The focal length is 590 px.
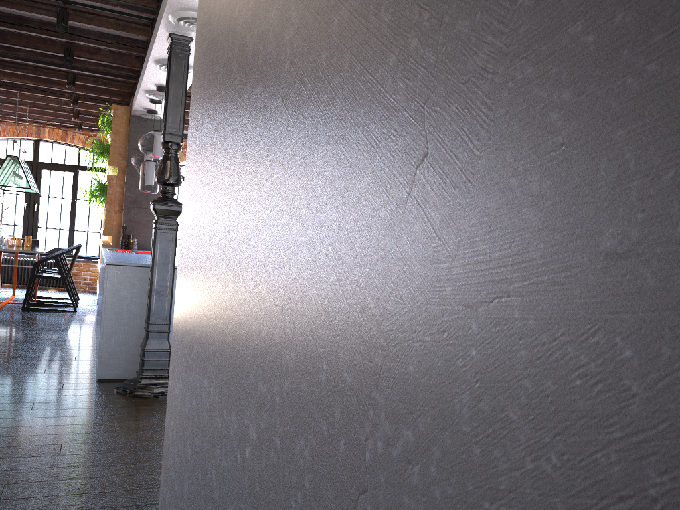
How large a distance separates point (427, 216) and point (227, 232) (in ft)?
3.05

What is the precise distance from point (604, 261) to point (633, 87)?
107 millimetres

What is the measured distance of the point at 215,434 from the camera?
1.39 meters

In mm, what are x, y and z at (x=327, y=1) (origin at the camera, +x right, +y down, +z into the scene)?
(-18, -382, 875)

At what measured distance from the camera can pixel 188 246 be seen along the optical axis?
1994mm

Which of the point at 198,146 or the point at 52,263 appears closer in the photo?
the point at 198,146

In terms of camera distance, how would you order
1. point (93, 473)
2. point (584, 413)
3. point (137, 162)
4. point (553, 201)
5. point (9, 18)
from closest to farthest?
point (584, 413), point (553, 201), point (93, 473), point (9, 18), point (137, 162)

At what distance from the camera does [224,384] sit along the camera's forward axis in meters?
1.34

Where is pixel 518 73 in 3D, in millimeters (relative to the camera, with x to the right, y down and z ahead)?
(138, -144, 457)

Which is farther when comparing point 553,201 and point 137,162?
point 137,162

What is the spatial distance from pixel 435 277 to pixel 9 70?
6.85m

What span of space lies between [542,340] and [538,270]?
50mm

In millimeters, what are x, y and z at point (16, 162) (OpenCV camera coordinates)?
(-3917, -1169, 7140)

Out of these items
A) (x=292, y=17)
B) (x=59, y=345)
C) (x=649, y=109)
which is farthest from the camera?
(x=59, y=345)

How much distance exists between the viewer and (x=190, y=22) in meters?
3.66

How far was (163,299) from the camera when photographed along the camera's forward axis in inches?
156

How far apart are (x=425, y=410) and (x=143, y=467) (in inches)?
98.5

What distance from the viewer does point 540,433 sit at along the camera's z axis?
0.41 meters

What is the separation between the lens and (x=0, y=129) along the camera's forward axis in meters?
9.51

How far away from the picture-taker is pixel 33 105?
8010 millimetres

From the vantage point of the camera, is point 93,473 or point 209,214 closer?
point 209,214

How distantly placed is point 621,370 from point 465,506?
200 mm

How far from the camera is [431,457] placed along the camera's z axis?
0.53 m
